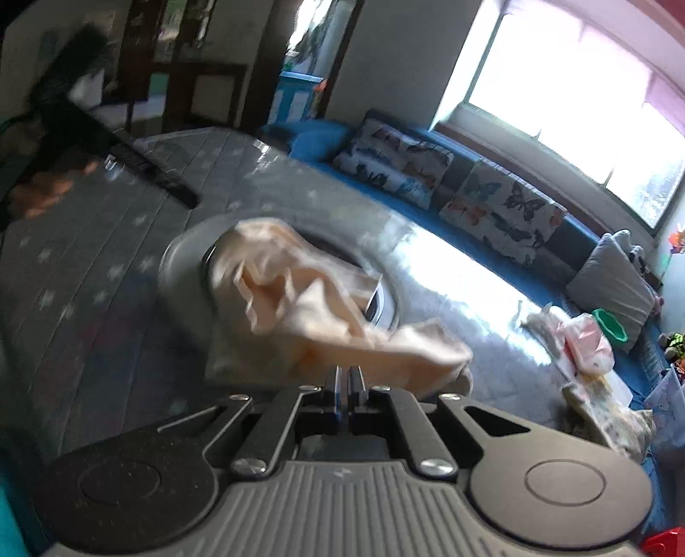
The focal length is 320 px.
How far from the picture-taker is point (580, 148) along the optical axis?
74.62 inches

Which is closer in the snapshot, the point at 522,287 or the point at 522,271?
the point at 522,287

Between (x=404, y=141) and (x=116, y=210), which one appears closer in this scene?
(x=116, y=210)

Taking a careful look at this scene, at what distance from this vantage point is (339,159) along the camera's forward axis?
1.740 m

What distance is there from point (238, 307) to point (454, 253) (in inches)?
20.50

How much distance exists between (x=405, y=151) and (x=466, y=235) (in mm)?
626

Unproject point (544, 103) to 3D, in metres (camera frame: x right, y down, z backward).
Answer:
(1.704, -1.617, -1.900)

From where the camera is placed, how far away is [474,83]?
2.100 metres

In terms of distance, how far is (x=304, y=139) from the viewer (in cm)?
151.6

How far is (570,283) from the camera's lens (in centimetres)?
153.8

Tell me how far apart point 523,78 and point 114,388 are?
3077 millimetres

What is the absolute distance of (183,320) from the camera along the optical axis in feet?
0.998

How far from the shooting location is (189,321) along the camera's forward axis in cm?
30.5

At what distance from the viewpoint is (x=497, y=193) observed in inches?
63.62

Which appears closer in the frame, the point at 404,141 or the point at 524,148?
the point at 404,141

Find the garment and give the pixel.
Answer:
[317, 317]

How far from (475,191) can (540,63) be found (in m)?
1.612

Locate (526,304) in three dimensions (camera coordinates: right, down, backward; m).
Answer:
(0.378, 0.016, -0.573)
